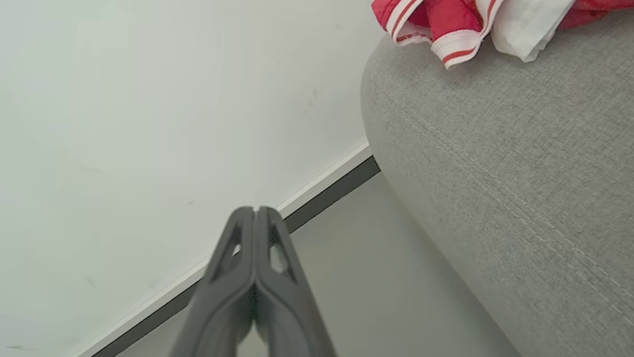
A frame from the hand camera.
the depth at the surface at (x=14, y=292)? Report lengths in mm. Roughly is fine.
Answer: 747 millimeters
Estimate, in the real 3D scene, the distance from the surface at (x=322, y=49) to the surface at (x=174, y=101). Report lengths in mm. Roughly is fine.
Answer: 253 millimeters
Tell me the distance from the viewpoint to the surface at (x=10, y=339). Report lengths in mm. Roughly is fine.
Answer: 805 millimeters
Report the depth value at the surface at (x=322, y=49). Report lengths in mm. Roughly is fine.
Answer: 663 millimeters
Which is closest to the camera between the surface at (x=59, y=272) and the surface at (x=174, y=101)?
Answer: the surface at (x=174, y=101)
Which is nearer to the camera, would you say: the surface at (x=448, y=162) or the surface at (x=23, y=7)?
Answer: the surface at (x=448, y=162)
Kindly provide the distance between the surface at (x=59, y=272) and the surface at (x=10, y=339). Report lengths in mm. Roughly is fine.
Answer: 245 millimeters
